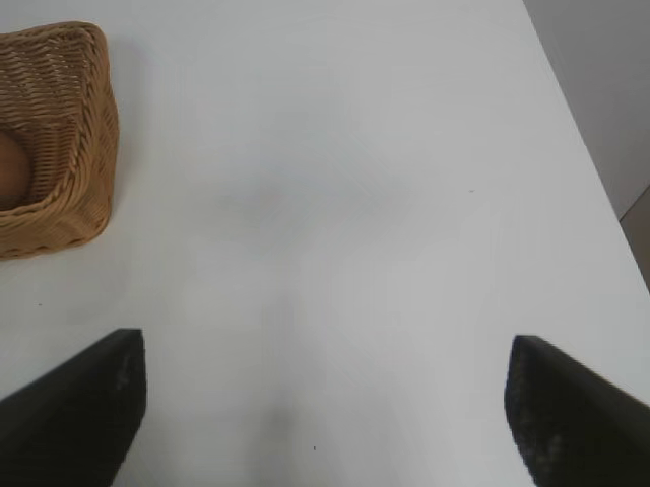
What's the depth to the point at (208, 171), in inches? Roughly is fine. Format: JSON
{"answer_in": 17}
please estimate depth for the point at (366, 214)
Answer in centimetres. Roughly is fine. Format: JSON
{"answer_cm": 41}
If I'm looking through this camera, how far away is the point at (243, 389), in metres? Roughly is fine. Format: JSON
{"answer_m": 0.35}
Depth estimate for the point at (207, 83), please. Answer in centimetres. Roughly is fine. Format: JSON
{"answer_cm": 48}
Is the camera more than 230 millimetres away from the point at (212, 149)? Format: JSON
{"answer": true}
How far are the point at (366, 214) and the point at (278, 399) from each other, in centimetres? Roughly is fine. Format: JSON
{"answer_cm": 15}
